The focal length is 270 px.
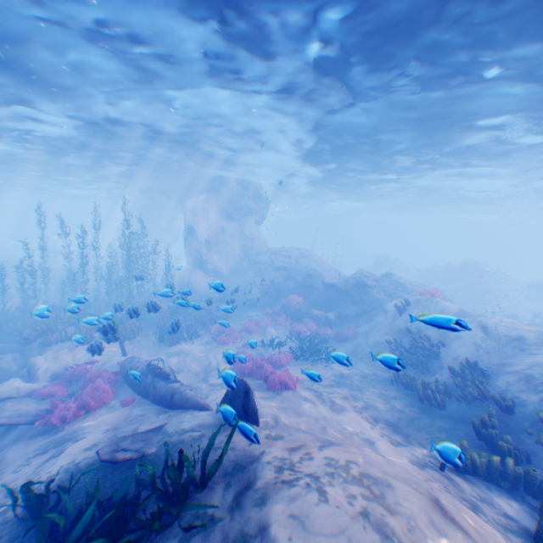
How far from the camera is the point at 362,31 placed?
8.42m

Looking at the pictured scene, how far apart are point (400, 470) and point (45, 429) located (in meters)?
10.5

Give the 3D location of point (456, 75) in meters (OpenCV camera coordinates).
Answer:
(7.11, -7.53, 10.41)

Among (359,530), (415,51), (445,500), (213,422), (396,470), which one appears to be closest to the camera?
(359,530)

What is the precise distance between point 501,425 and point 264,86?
14381 millimetres

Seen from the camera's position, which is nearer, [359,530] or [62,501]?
[359,530]

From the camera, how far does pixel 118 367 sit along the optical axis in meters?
12.9

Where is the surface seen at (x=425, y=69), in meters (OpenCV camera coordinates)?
(5.76, -7.54, 10.16)

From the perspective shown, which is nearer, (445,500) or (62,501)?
(445,500)

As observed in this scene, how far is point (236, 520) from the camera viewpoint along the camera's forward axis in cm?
313

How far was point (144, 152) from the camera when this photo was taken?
69.3ft

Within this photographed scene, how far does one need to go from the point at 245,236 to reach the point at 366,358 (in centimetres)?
1873

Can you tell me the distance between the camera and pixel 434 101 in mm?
12352

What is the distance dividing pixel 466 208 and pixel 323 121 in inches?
1738

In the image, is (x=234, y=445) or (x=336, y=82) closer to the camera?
(x=234, y=445)

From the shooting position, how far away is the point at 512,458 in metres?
5.82

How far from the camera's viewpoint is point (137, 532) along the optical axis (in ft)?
10.5

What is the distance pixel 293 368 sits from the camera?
43.3 feet

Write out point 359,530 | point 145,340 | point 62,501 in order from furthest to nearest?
point 145,340 → point 62,501 → point 359,530

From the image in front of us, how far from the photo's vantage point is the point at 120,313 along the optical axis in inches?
692

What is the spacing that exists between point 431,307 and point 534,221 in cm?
7471

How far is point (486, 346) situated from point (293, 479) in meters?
10.9

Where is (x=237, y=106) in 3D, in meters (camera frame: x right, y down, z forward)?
(-1.65, -8.14, 13.39)
